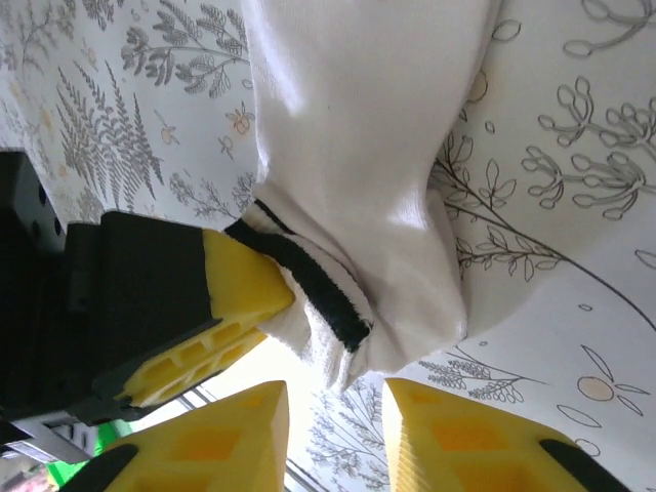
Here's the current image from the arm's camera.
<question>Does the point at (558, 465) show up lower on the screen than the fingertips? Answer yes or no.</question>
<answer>yes</answer>
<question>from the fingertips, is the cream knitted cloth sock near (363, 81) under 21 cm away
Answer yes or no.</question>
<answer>yes</answer>
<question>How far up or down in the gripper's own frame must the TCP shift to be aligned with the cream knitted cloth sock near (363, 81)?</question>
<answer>up by 6.6 cm</answer>
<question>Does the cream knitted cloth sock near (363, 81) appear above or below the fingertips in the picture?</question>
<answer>above</answer>
